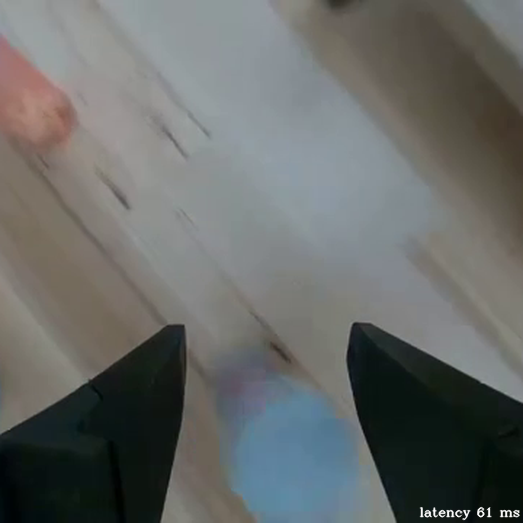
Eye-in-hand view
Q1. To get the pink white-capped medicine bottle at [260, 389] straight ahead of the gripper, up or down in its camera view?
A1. down

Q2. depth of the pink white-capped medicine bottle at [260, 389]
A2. 157 millimetres

